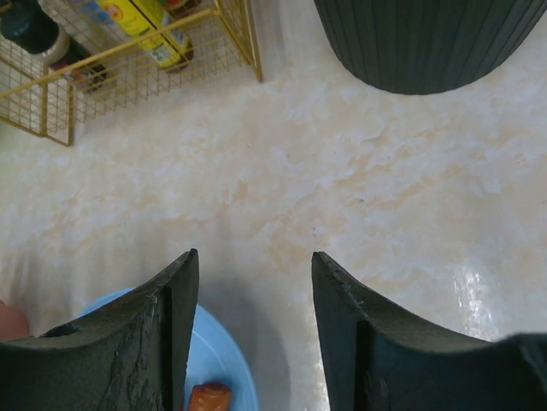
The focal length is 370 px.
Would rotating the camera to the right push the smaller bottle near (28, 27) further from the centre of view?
yes

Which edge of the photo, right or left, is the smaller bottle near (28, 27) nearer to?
left

